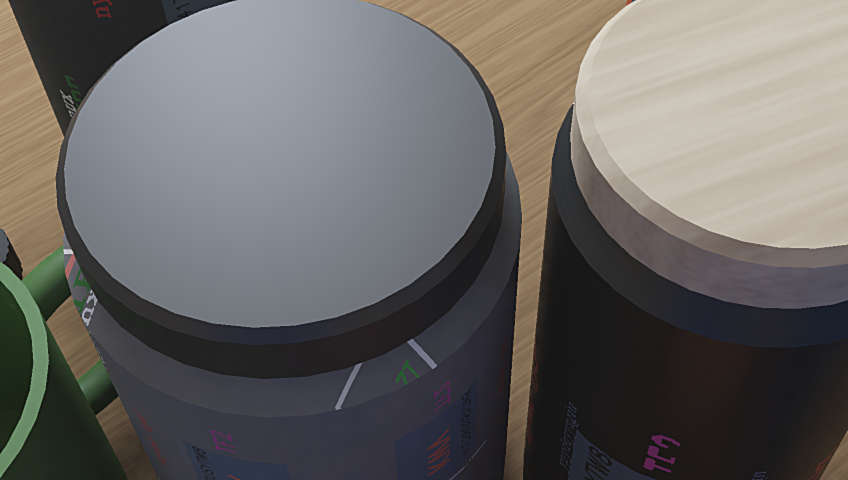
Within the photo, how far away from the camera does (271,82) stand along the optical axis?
0.729 feet

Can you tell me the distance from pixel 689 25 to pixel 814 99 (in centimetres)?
2.4

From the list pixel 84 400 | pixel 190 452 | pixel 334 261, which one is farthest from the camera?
pixel 84 400

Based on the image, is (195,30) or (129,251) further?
(195,30)

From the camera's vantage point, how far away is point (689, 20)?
0.202m

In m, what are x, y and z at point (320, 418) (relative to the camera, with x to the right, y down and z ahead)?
(-0.018, 0.030, 0.207)

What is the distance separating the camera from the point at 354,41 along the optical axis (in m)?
0.228

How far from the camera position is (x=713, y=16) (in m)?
0.202

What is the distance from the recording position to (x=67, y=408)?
25.4cm

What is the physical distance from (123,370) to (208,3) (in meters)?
0.095

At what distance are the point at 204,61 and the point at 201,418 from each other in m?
0.065

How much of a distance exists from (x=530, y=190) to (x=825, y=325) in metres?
0.182

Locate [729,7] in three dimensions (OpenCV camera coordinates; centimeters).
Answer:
(5.1, -3.9, 20.3)

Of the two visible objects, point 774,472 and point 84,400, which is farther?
point 84,400

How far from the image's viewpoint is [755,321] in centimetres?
18.8

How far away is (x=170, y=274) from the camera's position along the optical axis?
0.198 metres

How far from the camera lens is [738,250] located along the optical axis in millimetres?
176

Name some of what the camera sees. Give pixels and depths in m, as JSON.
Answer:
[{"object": "mug", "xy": [55, 396], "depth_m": 0.246}]
